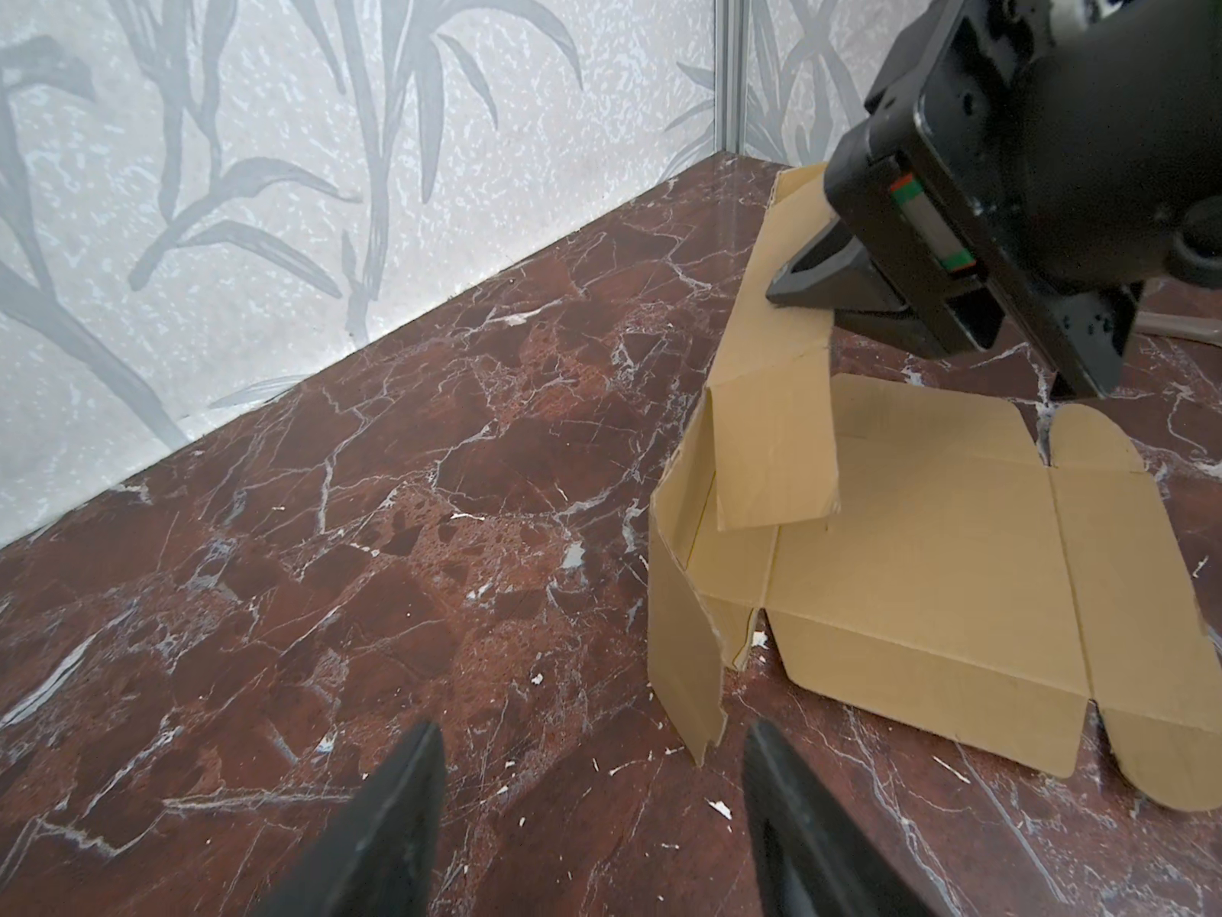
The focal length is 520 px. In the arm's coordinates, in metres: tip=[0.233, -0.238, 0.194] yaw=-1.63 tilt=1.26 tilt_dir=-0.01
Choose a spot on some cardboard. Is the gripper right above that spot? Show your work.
Cardboard: pixel (971, 587)
Going straight down, the gripper lands at: (659, 905)
Error right in the picture ≈ 0.179 m
Error up in the picture ≈ 0.114 m
Picture right, in the arm's axes = (cos(yaw), sin(yaw)) = (cos(-1.63), sin(-1.63)) = (-0.059, -0.998)
Picture up, in the arm's axes = (-sin(yaw), cos(yaw)) = (0.998, -0.059)
Move = error right · picture right + error up · picture up = 0.179 · (-0.059, -0.998) + 0.114 · (0.998, -0.059) = (0.103, -0.185) m
Target = tip + move = (0.233, -0.238) + (0.103, -0.185) = (0.336, -0.423) m
Length of the move = √(0.103² + (-0.185)²) = 0.212 m
Lined up (within 0.02 m)? 0.212 ≥ 0.02, so no
